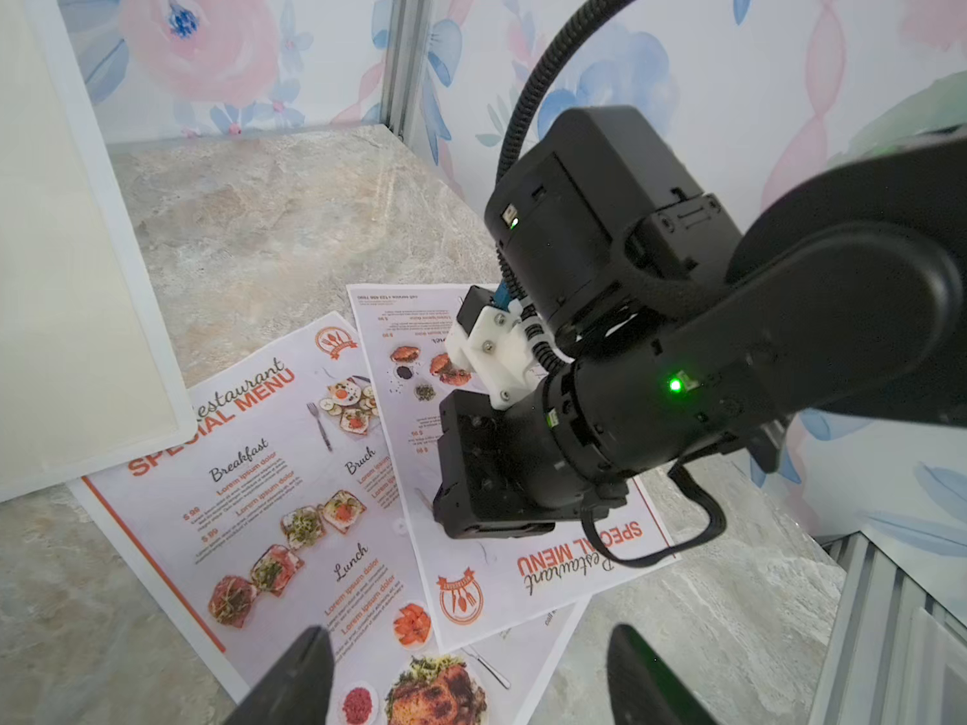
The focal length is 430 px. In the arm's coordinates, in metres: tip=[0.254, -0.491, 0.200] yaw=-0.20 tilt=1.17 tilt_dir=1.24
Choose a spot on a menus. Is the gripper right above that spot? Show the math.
Menus: at (490, 580)
Spot straight below the gripper: (368, 717)
Error right in the image ≈ 0.072 m
Error up in the image ≈ 0.074 m
Image right, in the arm's axes = (cos(yaw), sin(yaw)) = (cos(-0.20), sin(-0.20)) = (0.980, -0.199)
Image up, in the arm's axes = (-sin(yaw), cos(yaw)) = (0.199, 0.980)
Move = error right · image right + error up · image up = 0.072 · (0.980, -0.199) + 0.074 · (0.199, 0.980) = (0.085, 0.058) m
New position = tip + move = (0.254, -0.491) + (0.085, 0.058) = (0.339, -0.433) m
Distance to move = √(0.085² + 0.058²) = 0.103 m
Lined up (within 0.02 m)? 0.103 ≥ 0.02, so no
